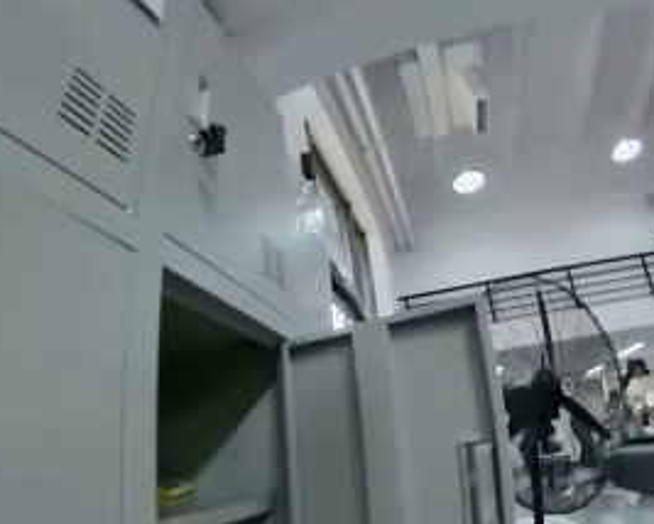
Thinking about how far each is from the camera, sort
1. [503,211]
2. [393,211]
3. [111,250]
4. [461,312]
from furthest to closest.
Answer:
[393,211] > [503,211] > [461,312] > [111,250]

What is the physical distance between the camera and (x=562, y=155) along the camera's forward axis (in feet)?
15.846

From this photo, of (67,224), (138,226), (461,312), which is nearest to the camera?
(67,224)

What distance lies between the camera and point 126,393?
20.4 centimetres

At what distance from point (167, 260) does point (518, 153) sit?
5.962 metres

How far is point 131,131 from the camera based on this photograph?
29.2 centimetres

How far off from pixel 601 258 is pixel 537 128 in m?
1.855

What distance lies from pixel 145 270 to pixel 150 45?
261 mm

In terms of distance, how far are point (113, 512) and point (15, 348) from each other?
111 mm

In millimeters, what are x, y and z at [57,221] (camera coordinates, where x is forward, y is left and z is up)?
(197, 160, 33)

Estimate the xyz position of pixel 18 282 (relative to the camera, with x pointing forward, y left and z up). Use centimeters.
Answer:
(15.9, 16.0, -0.1)

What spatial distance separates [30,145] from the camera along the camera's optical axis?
192mm

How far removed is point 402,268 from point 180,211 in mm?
5931

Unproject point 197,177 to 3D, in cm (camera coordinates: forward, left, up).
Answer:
(37.3, 12.8, 9.0)

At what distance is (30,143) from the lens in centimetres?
19.3

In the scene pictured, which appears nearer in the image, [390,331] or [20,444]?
[20,444]

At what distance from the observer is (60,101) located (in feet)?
0.736

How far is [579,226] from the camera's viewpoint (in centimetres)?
443.6

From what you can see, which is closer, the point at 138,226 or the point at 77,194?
the point at 77,194

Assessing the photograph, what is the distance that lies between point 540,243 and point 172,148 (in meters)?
5.319

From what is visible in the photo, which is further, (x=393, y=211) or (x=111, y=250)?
(x=393, y=211)

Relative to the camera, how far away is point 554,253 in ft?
15.048

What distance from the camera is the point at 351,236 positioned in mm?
6011
